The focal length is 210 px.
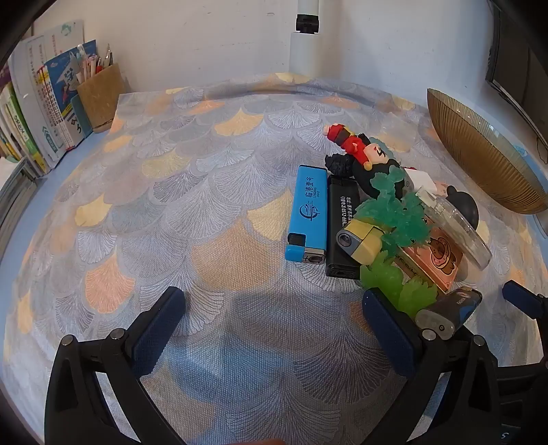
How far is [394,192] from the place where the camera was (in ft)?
0.359

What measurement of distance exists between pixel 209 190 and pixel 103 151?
8.83 inches

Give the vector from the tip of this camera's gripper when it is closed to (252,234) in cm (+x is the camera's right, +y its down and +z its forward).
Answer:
(-1.2, -3.1, 0.7)

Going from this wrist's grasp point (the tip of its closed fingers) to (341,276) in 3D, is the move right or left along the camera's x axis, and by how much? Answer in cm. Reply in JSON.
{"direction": "right", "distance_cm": 4.1}

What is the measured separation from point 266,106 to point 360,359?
0.869ft

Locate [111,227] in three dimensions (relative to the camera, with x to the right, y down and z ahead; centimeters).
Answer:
(-13.5, -0.1, 14.0)

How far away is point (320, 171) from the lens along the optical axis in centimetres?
15.8

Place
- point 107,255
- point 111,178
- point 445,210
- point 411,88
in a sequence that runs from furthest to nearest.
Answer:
point 411,88
point 111,178
point 107,255
point 445,210

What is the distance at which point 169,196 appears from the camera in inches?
6.26

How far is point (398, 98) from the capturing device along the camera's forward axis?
0.845 ft

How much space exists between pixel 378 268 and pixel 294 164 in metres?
0.113

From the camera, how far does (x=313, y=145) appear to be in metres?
0.189

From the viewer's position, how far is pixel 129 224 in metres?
0.142

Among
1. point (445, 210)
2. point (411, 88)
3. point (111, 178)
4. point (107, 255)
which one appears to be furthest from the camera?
point (411, 88)

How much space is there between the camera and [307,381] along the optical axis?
8.4cm

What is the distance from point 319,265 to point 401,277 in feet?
0.164

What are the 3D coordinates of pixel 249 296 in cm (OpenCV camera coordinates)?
(-1.2, 3.8, 11.3)

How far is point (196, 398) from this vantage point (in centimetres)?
7.7

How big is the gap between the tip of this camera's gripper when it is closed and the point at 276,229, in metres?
0.035

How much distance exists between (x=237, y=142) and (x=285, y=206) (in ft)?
0.312

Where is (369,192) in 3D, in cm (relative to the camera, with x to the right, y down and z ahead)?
(6.9, -2.5, 13.5)

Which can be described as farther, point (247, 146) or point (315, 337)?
point (247, 146)

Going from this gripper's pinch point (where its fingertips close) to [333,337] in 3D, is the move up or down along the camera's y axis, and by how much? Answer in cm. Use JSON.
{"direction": "down", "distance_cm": 2.3}

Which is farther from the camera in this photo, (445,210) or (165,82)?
(165,82)

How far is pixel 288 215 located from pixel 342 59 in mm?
335

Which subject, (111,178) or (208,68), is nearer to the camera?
(111,178)

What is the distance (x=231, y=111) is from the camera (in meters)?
0.234
